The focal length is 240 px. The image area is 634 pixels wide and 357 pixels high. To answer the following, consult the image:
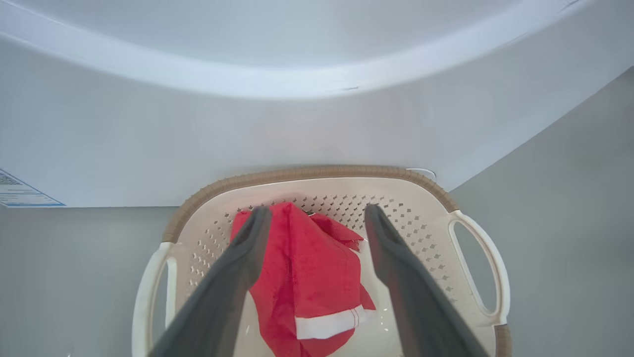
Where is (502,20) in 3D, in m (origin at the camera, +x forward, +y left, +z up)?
(0.131, -0.107, 0.088)

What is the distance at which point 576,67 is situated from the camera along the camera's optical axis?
0.158 m

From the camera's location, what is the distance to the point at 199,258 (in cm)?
23.1

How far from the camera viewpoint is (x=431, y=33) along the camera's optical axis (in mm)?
143

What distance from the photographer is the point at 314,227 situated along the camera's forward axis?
0.808 feet

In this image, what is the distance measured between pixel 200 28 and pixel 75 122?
0.385 feet

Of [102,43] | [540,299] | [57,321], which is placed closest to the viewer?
[102,43]

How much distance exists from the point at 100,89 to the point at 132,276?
0.250 m

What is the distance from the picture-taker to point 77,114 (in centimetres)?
15.4

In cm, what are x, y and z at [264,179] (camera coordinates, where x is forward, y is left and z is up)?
(23.8, 5.1, -0.6)

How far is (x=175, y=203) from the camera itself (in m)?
0.310

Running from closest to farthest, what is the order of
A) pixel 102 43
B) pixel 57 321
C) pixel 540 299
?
pixel 102 43
pixel 57 321
pixel 540 299

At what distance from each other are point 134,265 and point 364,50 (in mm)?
353

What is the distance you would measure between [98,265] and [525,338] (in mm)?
599

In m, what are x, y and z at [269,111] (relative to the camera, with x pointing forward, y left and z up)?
(0.172, 0.033, 0.044)

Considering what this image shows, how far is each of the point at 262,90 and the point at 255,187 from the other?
107mm

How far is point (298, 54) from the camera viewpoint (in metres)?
0.151

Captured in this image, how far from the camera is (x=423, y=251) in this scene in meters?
0.271

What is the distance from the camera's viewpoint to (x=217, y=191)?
0.223 meters

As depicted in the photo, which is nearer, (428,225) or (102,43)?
(102,43)

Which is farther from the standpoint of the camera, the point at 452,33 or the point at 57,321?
the point at 57,321

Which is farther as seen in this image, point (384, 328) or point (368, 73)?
point (384, 328)

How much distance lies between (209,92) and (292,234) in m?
0.147
